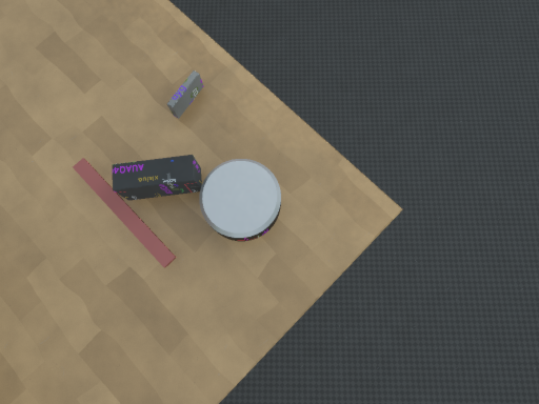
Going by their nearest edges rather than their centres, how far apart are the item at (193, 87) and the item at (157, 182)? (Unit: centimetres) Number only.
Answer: 6.5
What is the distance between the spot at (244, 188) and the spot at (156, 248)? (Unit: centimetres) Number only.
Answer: 11.7
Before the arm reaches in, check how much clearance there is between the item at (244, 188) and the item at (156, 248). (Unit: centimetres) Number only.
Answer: 5.0
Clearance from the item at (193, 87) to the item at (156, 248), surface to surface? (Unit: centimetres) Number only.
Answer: 10.9
